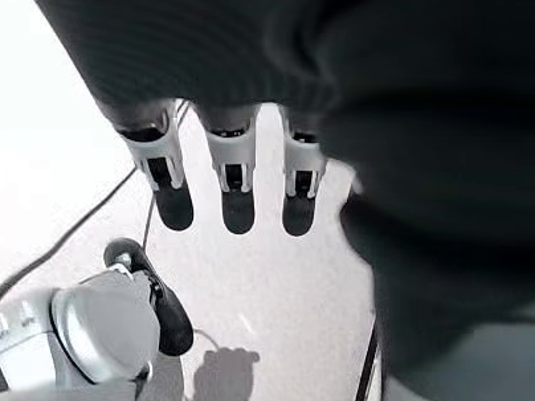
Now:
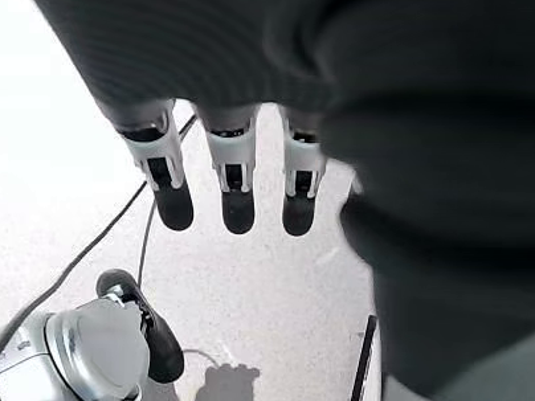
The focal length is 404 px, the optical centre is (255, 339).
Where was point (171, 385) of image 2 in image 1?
[178, 359]
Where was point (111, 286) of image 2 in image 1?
[119, 254]
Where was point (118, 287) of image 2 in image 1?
[126, 256]
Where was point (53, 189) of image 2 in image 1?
[58, 153]
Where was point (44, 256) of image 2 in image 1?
[49, 222]
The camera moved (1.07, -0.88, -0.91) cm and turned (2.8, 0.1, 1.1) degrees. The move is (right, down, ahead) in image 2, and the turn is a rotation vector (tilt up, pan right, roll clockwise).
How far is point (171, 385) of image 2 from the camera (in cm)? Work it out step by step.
In image 1: (178, 359)
Lens distortion: small
Corrected for the turn = (178, 359) rotated by (-2.8, -0.1, -1.1) degrees = (178, 380)
Parallax in x = 178 - 171 = 7 px, too small to triangulate
Depth ≈ 64.6 cm
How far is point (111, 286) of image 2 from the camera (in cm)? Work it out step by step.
In image 1: (119, 254)
Lens distortion: small
Corrected for the turn = (119, 254) rotated by (-2.8, -0.1, -1.1) degrees = (118, 277)
Parallax in y = 277 - 286 = -9 px, too small to triangulate
Depth ≈ 59.6 cm
